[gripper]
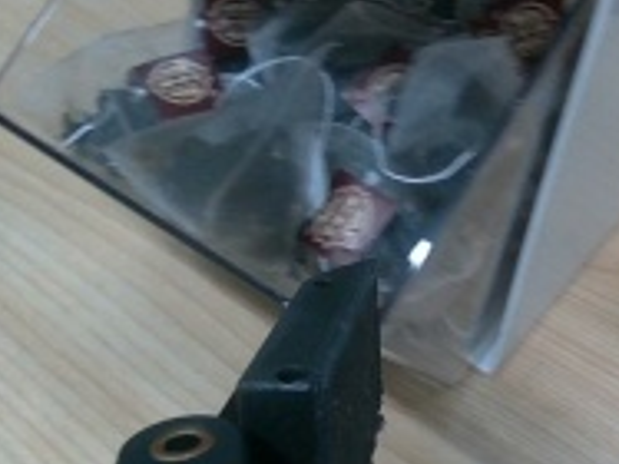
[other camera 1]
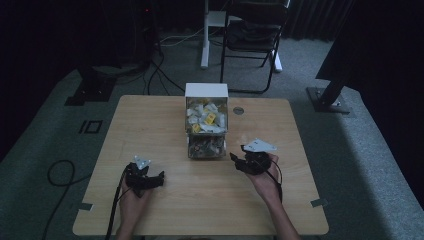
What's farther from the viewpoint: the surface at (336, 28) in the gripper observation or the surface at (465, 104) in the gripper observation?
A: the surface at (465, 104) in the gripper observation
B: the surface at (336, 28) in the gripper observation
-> B
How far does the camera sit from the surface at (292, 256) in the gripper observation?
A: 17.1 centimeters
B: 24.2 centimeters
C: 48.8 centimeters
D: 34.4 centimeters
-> A
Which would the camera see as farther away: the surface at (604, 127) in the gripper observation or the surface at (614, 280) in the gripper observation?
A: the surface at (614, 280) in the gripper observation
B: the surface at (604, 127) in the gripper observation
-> A
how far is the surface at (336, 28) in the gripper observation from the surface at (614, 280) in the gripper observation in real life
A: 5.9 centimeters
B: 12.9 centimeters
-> B
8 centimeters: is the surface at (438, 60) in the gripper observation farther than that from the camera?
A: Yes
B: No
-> A
